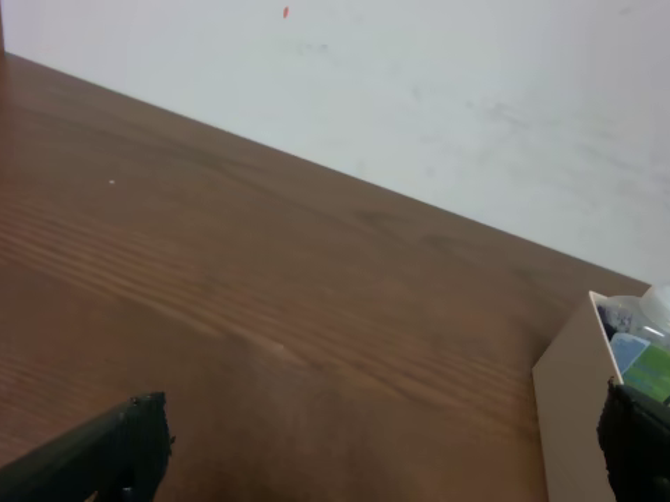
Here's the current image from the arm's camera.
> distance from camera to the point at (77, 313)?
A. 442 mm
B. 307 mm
B.
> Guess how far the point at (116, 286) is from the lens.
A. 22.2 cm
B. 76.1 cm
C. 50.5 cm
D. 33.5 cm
D.
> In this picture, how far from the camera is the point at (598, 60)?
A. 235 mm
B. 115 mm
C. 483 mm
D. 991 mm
C.
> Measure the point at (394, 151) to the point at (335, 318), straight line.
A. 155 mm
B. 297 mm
B.
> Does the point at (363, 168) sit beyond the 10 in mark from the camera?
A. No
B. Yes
B.
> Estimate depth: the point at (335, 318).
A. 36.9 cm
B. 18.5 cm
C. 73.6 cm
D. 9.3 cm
A.
